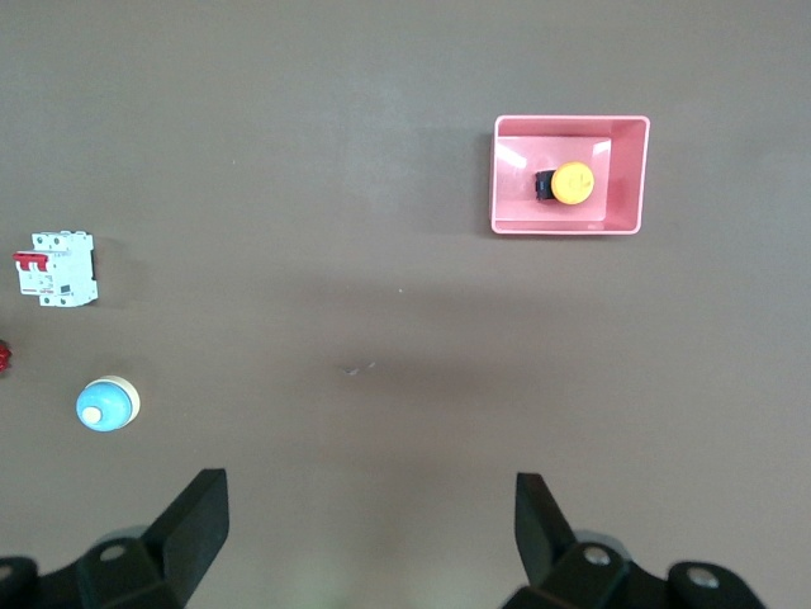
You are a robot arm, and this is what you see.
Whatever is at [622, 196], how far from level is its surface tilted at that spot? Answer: 83 degrees
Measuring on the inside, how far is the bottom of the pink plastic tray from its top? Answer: 6.5 cm
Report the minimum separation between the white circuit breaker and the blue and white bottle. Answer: 9.0 cm
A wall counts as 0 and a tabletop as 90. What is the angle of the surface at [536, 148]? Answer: 89 degrees
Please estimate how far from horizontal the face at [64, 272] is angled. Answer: 89 degrees
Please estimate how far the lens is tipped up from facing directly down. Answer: 11 degrees
